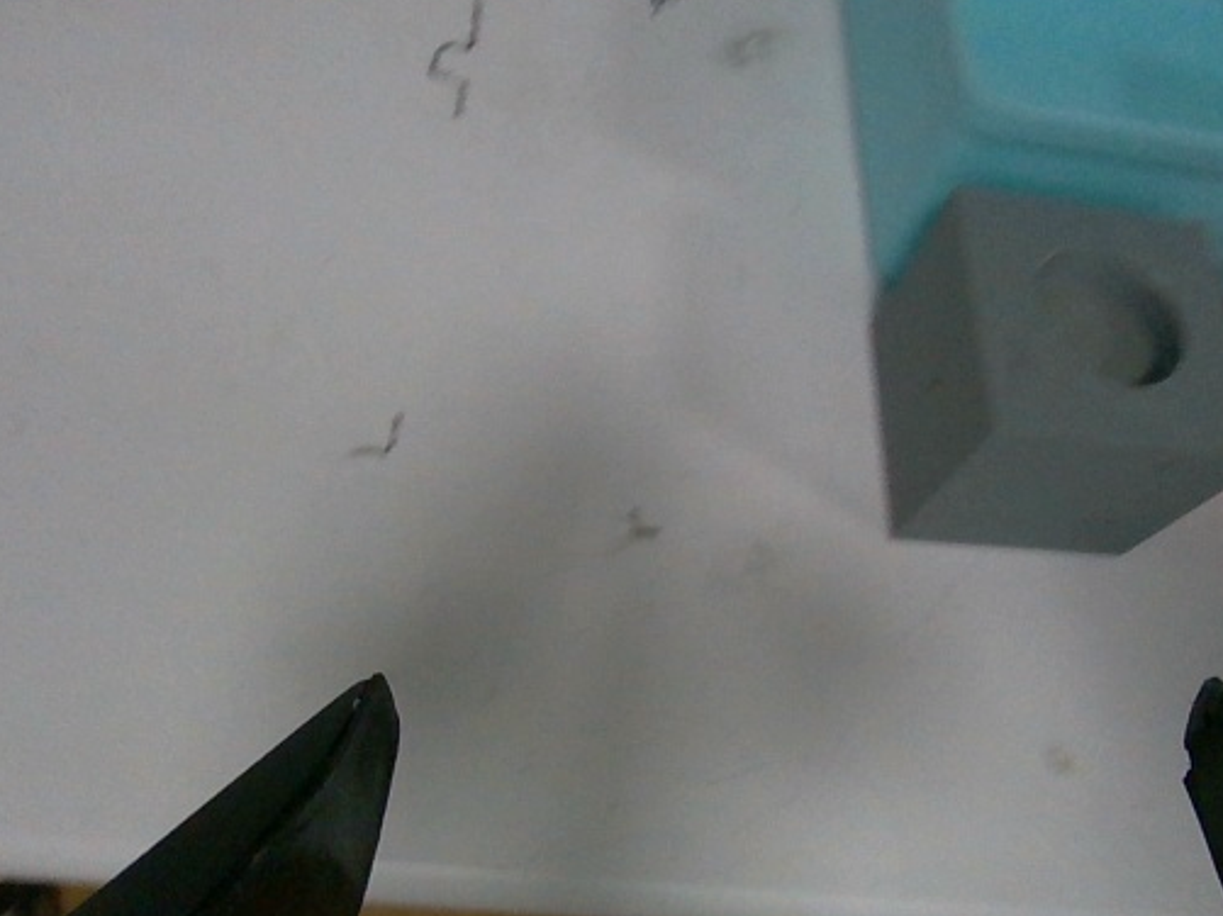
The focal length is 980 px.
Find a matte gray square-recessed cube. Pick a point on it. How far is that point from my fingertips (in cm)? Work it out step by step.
Where the fingertips would meet: pixel (769, 689), depth ≈ 10.2 cm
Matte gray square-recessed cube: pixel (1065, 391), depth ≈ 27.9 cm
Forward = object depth - fingertip depth = 27.9 - 10.2 = 17.7 cm
Right of the fingertips ≈ 10.1 cm
Down from the fingertips ≈ -4.8 cm
Distance = √(forward² + right² + down²) = √(17.7² + 10.1² + (-4.8)²) = 20.9 cm
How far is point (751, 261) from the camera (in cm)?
38.4
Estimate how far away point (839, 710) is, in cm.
31.1
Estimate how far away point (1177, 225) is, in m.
0.318
